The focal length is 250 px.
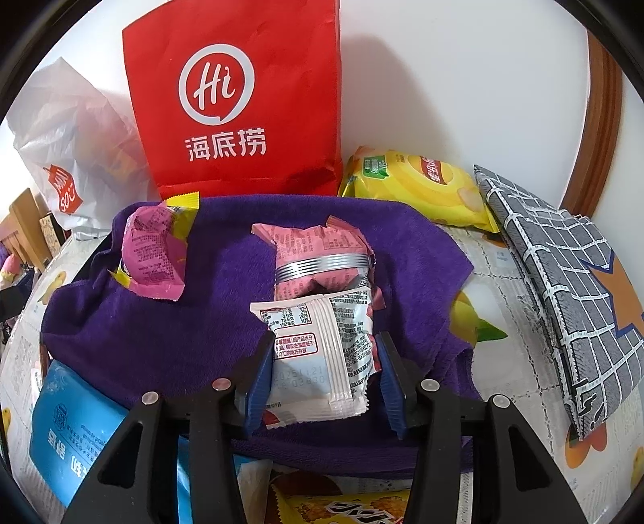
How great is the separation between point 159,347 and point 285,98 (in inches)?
8.70

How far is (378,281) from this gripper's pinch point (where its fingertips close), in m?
0.072

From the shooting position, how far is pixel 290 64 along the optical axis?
0.144m

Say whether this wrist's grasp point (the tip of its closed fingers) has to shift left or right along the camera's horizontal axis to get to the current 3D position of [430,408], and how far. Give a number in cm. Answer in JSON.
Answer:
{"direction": "right", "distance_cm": 3.1}

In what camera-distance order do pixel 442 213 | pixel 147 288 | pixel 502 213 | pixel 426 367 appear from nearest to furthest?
pixel 426 367 → pixel 147 288 → pixel 502 213 → pixel 442 213

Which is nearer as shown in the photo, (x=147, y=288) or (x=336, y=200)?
(x=147, y=288)

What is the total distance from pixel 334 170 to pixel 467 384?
0.206 m

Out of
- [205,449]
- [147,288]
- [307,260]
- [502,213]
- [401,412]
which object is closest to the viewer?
[205,449]

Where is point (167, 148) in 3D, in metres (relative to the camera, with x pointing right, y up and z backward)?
(-0.175, 0.138, -0.204)

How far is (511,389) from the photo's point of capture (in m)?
0.123

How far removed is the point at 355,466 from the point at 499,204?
258mm

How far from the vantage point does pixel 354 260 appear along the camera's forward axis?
0.488ft

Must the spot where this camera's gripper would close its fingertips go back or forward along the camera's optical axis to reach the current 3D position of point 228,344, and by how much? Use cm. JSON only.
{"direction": "forward", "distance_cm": 2.6}

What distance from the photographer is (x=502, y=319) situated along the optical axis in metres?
0.164

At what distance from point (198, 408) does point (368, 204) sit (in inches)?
8.03

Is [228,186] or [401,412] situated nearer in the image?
[401,412]

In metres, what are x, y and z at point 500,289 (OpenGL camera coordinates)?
(0.159, -0.014, -0.188)

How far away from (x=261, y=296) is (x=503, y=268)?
0.232m

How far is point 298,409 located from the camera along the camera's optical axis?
98 millimetres

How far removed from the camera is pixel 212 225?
23.7cm

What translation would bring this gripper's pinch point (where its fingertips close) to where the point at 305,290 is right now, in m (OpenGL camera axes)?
(-0.013, 0.028, -0.012)

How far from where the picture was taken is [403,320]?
149 mm

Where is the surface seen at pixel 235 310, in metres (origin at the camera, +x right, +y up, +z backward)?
(-0.068, -0.027, -0.174)

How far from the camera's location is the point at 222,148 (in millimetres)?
206

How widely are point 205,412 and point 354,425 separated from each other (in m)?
0.086

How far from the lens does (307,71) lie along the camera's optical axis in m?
0.149

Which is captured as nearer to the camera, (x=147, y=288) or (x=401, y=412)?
(x=401, y=412)
